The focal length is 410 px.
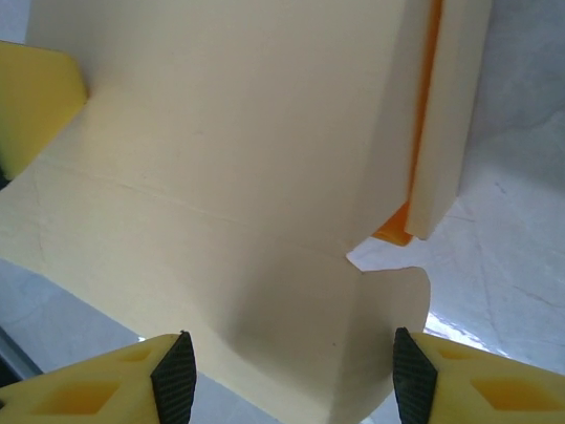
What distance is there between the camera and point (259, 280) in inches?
3.78

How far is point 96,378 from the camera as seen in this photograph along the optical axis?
0.071m

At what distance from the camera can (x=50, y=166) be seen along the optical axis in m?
0.136

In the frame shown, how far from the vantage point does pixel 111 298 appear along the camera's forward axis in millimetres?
125

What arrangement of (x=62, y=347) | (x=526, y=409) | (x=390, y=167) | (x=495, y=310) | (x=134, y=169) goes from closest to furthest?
1. (x=526, y=409)
2. (x=390, y=167)
3. (x=134, y=169)
4. (x=495, y=310)
5. (x=62, y=347)

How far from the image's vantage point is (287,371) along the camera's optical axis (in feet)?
0.304

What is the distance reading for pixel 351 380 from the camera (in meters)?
0.089

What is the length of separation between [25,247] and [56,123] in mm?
56

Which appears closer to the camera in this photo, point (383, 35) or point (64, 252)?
point (383, 35)

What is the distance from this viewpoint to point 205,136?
0.103 meters

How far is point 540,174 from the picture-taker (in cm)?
12.0

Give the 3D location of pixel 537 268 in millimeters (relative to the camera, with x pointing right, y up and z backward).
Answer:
(79, -17, -127)

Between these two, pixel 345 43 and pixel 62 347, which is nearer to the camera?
pixel 345 43

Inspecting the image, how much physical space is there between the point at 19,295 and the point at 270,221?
355mm

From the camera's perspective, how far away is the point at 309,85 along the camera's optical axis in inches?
3.48

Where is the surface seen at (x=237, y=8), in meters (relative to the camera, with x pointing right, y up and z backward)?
(-0.011, 0.049, -0.097)

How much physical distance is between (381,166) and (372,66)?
0.021 meters

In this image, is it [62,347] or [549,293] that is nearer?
[549,293]

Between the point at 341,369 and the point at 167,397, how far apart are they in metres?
0.035

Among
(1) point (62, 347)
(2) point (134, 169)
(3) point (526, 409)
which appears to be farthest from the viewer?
(1) point (62, 347)

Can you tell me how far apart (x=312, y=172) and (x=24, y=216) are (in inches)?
4.47

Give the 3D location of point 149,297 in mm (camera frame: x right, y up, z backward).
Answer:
(-37, -24, -116)

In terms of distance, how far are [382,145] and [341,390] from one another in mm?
52
